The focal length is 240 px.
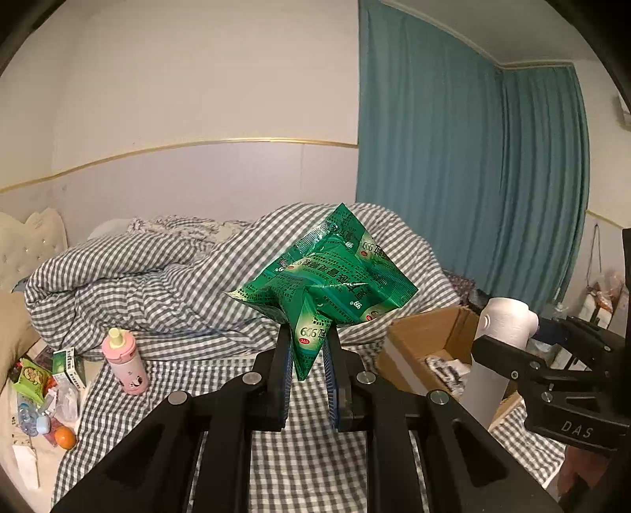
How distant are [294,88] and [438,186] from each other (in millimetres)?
1206

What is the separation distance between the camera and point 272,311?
0.380ft

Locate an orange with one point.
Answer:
(65,438)

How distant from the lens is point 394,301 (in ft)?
0.33

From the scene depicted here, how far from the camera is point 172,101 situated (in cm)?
93.0

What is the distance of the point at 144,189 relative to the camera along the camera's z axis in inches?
42.48

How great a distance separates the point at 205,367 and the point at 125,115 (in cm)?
141.0

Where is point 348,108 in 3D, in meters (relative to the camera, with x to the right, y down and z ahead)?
(0.239, -0.921, 1.151)

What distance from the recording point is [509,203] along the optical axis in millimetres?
1585

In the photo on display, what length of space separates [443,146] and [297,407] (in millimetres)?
1835

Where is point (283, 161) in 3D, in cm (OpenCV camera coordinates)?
(-11.9, -58.5, 120.9)

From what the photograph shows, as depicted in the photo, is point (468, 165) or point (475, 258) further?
point (475, 258)

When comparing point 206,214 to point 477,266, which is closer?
point 206,214

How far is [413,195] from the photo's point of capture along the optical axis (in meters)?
1.51

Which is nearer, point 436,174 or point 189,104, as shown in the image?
point 189,104

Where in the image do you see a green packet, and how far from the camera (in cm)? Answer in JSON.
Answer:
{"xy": [327, 272], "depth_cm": 10.4}

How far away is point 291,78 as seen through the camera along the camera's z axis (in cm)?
101.8

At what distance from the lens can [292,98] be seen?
42.22 inches

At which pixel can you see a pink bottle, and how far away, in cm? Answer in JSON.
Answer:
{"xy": [125, 361], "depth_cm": 36.3}

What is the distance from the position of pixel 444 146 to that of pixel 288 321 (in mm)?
1891
